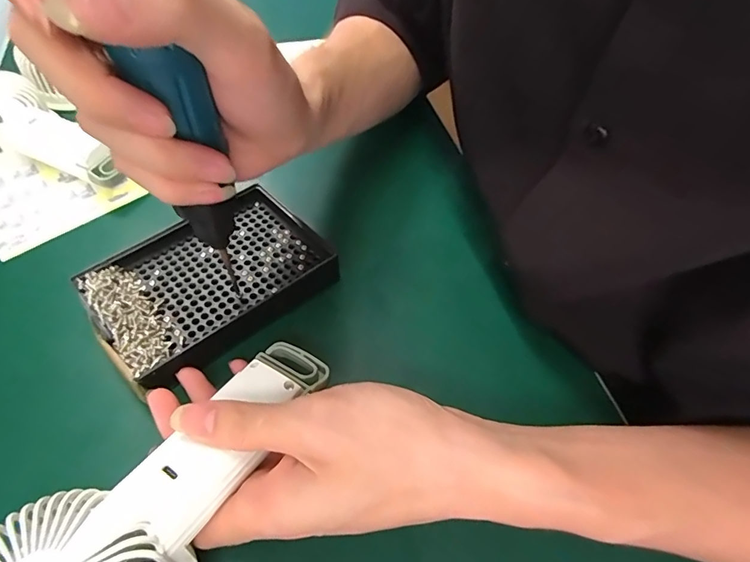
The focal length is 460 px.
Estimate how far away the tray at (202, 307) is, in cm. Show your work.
Opposite edges: (102, 346), (304, 222)
Real size ≈ 15.0 cm
Apparent size = √((304 - 102)² + (346 - 222)²) = 237 px
Distance = focal length × real size / apparent size = 460 × 15.0 / 237 = 29.1 cm
